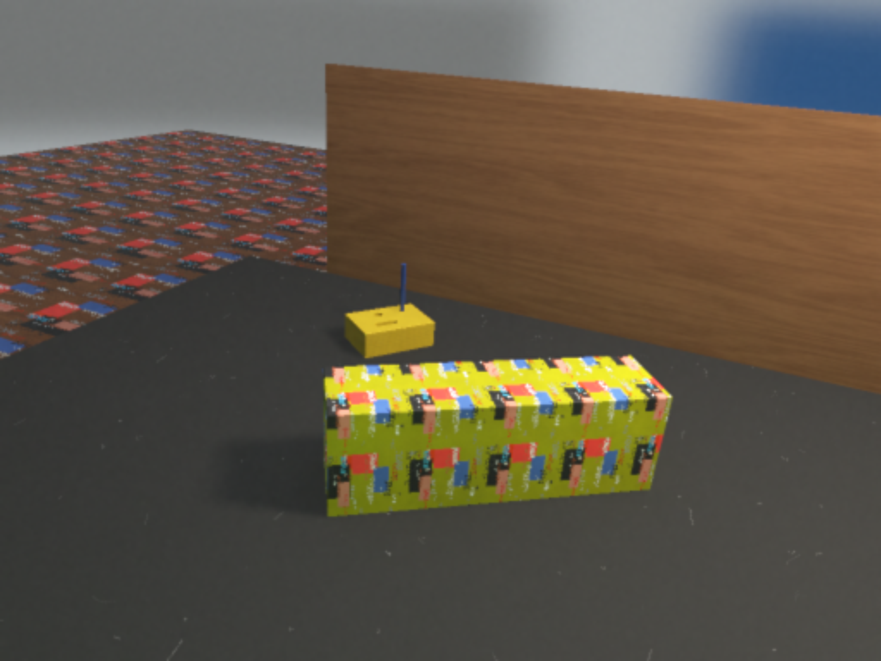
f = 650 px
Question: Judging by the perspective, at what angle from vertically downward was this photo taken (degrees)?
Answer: 65

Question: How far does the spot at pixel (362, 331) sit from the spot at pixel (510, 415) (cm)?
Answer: 27

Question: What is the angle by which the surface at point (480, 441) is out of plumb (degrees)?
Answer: 0

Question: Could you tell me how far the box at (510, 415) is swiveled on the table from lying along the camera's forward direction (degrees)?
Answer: 77

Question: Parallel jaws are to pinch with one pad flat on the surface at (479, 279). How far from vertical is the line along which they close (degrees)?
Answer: 90

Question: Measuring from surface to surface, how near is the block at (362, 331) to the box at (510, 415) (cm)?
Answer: 18

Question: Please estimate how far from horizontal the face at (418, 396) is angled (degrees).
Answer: 0

